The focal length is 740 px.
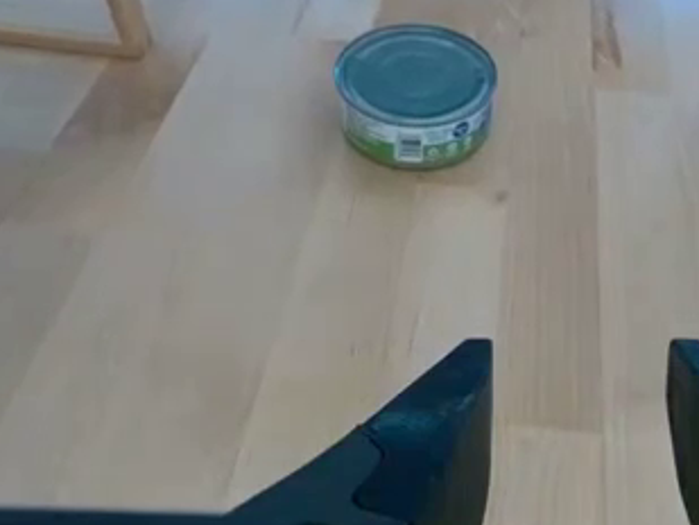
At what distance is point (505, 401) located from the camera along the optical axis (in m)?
0.295

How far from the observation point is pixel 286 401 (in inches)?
11.93

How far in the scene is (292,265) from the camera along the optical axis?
0.345 meters

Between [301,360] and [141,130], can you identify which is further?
[141,130]

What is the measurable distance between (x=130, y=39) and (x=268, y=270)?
182 millimetres

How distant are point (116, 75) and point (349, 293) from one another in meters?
0.202

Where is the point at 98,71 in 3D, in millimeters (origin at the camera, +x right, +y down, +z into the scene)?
(-137, -107, 440)

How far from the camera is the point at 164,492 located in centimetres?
28.4

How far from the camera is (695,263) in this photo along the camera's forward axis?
0.332m

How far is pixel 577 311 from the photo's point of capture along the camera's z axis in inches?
12.58

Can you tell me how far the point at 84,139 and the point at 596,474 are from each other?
300 millimetres

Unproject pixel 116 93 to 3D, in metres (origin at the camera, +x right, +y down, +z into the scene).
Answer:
(-0.123, -0.092, 0.427)

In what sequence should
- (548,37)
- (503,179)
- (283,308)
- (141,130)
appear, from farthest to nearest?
(548,37), (141,130), (503,179), (283,308)

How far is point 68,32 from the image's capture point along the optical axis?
45.3cm

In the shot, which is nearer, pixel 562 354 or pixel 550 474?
pixel 550 474

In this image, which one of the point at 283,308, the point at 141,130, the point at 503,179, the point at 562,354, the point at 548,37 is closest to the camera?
the point at 562,354

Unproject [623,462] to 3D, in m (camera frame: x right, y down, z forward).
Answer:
(0.107, 0.079, 0.274)

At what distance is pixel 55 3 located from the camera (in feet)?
1.574

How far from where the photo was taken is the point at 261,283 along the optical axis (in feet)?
1.117

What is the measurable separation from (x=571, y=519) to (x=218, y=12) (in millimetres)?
364

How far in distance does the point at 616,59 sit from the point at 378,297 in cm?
23.3

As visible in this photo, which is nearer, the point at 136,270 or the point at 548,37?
the point at 136,270

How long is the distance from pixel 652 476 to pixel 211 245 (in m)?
0.218
